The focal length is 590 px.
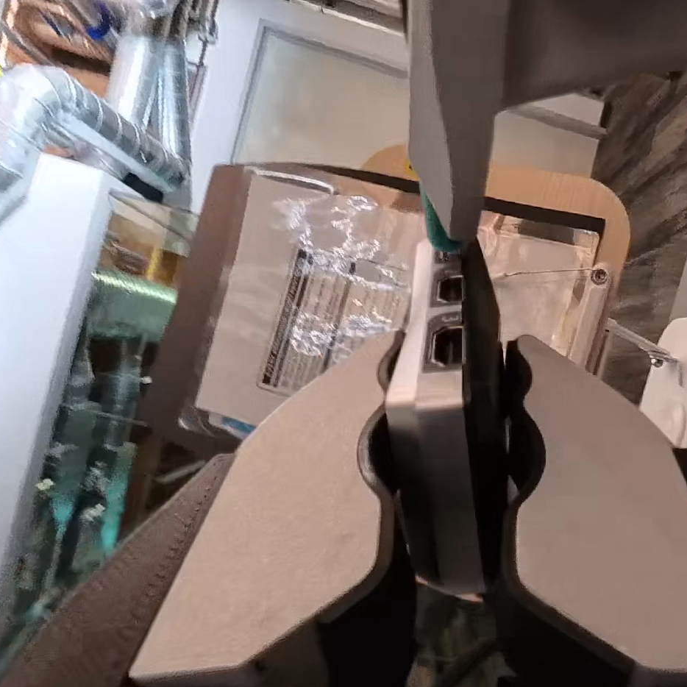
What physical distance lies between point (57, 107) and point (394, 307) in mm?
2772

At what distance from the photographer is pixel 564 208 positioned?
442 mm

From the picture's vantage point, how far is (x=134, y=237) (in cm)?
411.3

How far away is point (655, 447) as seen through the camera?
0.280 feet

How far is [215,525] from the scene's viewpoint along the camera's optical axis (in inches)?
3.33

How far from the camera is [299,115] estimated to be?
13.888 feet

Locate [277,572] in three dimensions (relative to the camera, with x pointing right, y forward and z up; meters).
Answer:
(-0.008, 0.075, -0.029)

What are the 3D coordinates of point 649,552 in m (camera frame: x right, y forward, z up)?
(0.039, 0.068, -0.027)

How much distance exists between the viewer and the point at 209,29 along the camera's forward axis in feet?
13.312

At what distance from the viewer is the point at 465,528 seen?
94 mm

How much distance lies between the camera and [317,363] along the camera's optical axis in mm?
511

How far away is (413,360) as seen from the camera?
0.103m

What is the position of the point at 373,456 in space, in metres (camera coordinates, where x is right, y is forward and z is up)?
(0.005, 0.095, -0.018)
